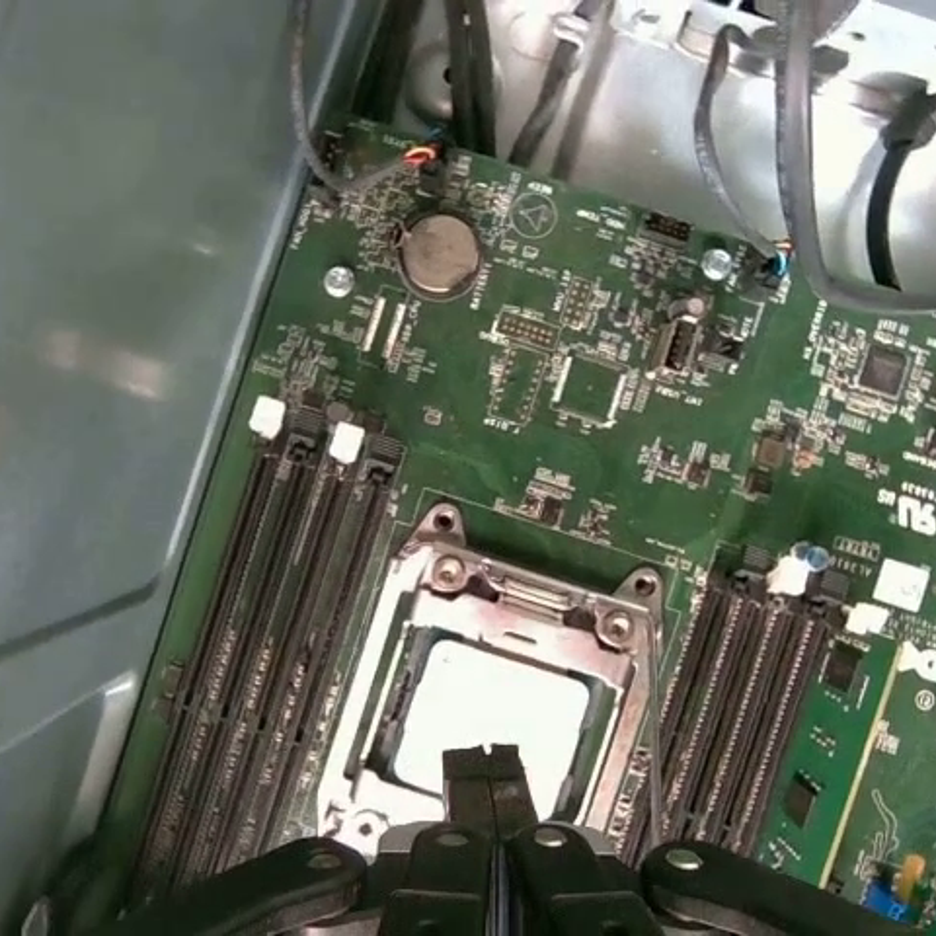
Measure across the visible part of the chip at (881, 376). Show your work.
Physical span: about 1.3 cm
Endpoints: (876, 393), (892, 347)
Span in pixels = sqrt((892 - 876)^2 + (393 - 347)^2) = 49 px
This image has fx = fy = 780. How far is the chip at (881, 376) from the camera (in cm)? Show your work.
Distance = focal length * physical span / span in pixels = 780 * 1.3 / 49 = 20.7 cm
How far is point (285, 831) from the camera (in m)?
0.20
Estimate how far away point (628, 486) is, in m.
0.21
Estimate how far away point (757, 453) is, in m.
0.21
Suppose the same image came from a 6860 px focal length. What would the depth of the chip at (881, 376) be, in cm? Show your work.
Distance = focal length * physical span / span in pixels = 6860 * 1.3 / 49 = 182.0 cm
